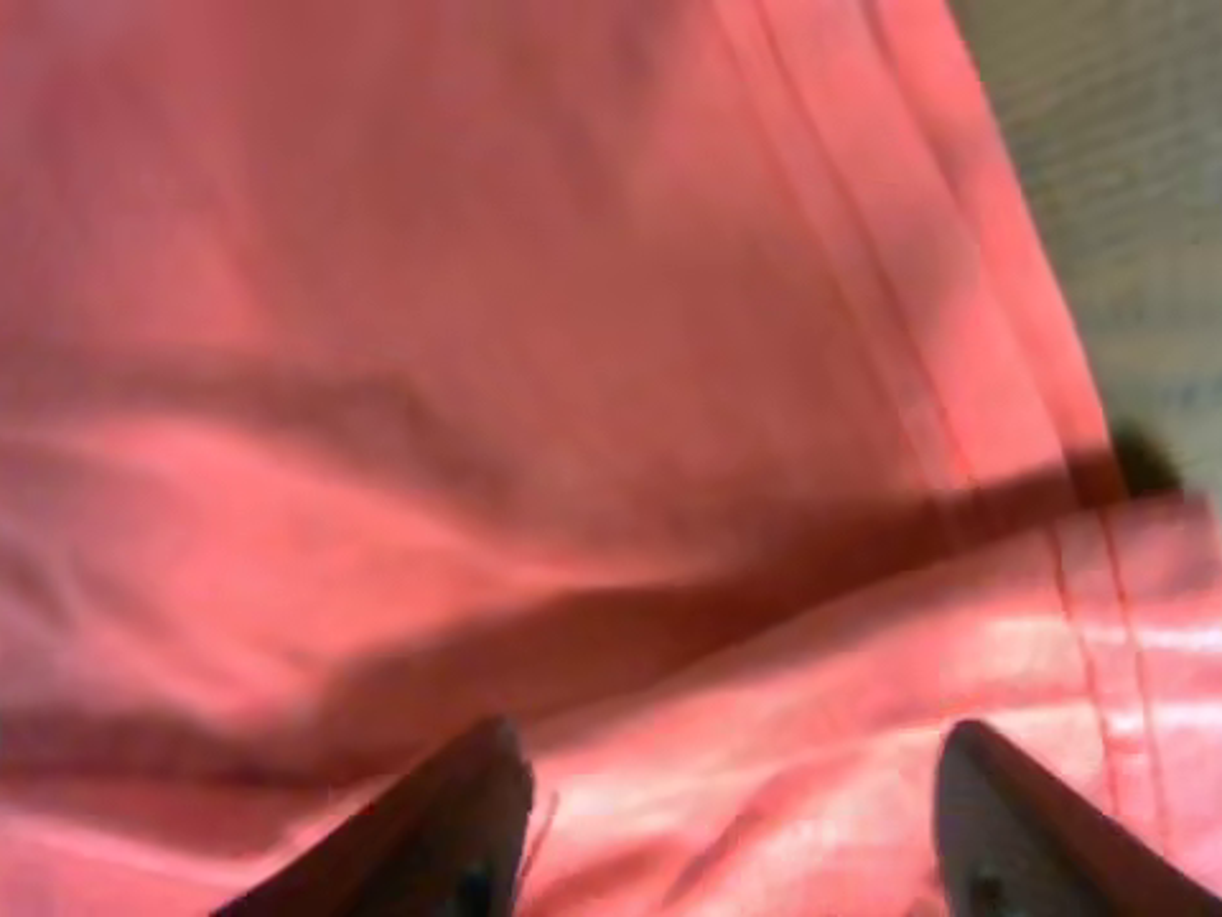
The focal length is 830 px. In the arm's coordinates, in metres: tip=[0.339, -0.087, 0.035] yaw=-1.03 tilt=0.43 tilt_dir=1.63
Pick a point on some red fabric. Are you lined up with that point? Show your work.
Red fabric: at (507, 383)
Going straight down, the gripper lands at: (817, 630)
Gap right in the image ≈ -0.060 m
Gap up in the image ≈ 0.035 m
Image right, in the arm's axes = (cos(yaw), sin(yaw)) = (cos(-1.03), sin(-1.03)) = (0.515, -0.857)
Image up, in the arm's axes = (-sin(yaw), cos(yaw)) = (0.857, 0.515)
Move = gap right · image right + gap up · image up = -0.060 · (0.515, -0.857) + 0.035 · (0.857, 0.515) = (-0.001, 0.069) m
Target = tip + move = (0.339, -0.087) + (-0.001, 0.069) = (0.338, -0.018) m
Distance to move = √((-0.001)² + 0.069²) = 0.069 m
Lined up (within 0.02 m)? 0.069 ≥ 0.02, so no
